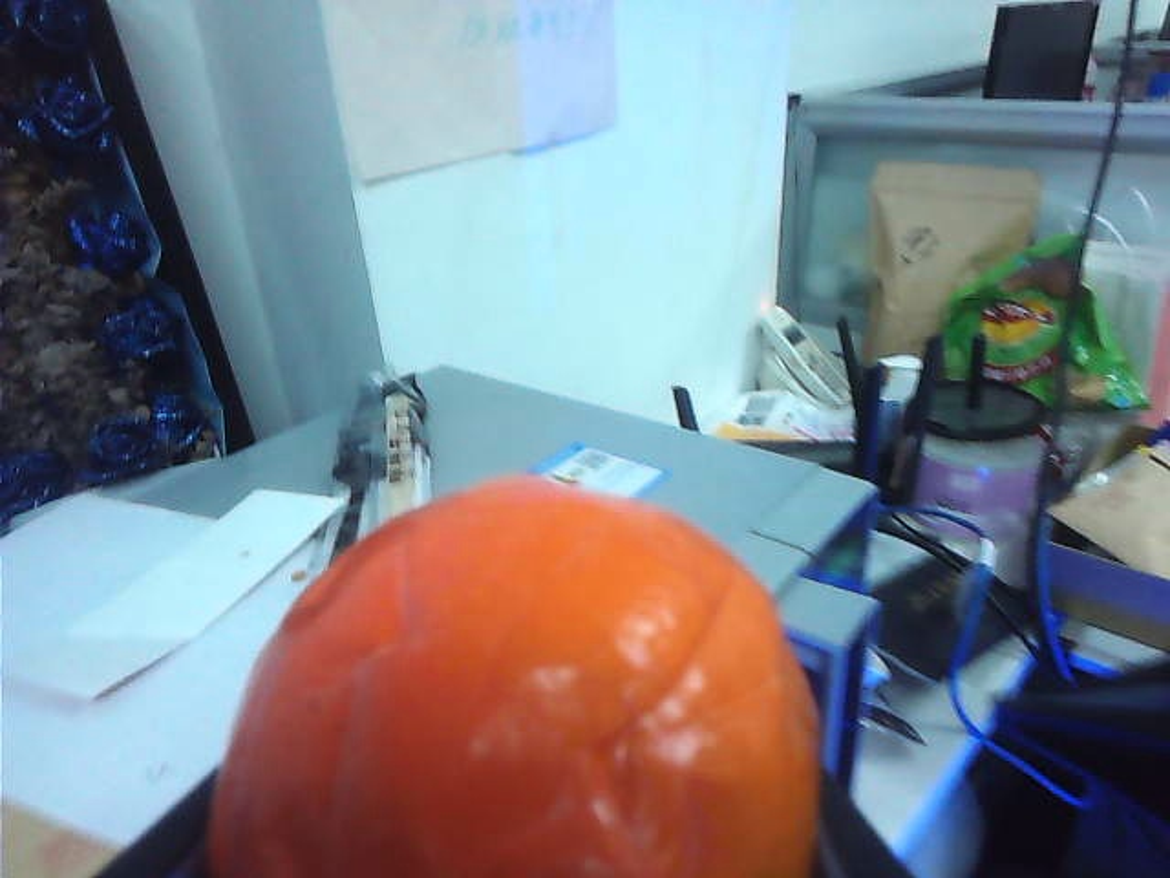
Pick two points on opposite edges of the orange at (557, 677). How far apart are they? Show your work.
Physical size ≈ 6.1 cm
Edges: (251, 677), (803, 677)
Size in pixels = 803 - 251 = 552 px
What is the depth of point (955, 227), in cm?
96.7
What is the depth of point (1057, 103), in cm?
95.4
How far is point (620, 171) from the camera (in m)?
0.811
